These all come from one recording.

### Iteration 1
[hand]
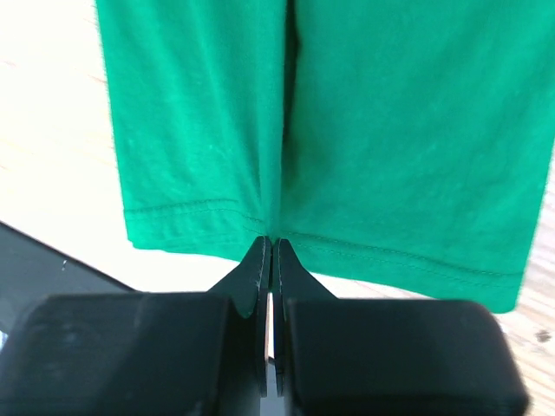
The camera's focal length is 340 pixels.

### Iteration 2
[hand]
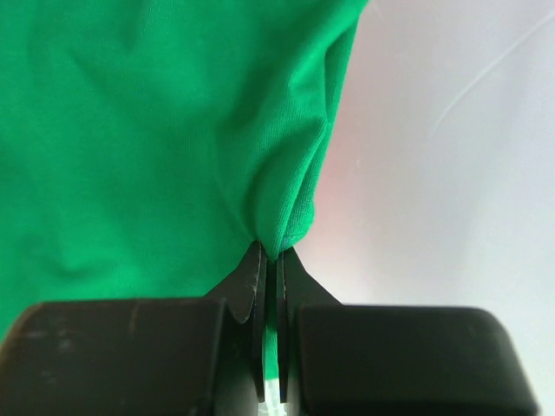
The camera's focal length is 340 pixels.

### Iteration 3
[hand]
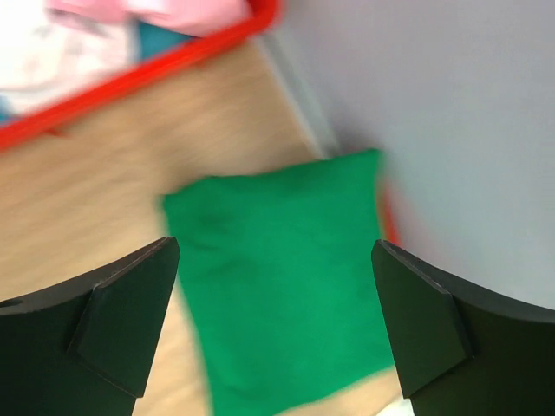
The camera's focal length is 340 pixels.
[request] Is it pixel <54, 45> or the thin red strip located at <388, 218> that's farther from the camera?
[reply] The thin red strip located at <388, 218>.
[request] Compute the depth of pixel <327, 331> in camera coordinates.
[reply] About 13.1 inches.
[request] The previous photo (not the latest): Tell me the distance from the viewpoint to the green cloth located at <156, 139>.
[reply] About 6.8 inches.
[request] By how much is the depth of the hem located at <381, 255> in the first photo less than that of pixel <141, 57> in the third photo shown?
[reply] 4.6 inches.
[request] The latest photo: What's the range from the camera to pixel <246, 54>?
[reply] About 14.0 inches.
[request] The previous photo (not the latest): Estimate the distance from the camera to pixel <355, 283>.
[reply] About 12.5 inches.
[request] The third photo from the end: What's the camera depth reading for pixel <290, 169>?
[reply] About 6.8 inches.
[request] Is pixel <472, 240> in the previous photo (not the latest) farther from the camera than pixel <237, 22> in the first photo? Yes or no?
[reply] Yes.
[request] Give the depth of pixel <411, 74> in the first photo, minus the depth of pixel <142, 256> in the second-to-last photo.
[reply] -1.8 inches.
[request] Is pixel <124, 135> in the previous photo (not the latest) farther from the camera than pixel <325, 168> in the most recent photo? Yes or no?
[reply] No.
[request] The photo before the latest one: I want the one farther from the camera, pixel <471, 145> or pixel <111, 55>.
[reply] Pixel <471, 145>.
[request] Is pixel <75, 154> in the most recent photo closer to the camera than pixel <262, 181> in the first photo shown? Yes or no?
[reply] No.
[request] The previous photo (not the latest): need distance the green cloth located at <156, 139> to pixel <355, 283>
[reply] About 8.8 inches.
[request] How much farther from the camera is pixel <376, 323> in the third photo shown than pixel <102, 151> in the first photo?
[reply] 5.5 inches.
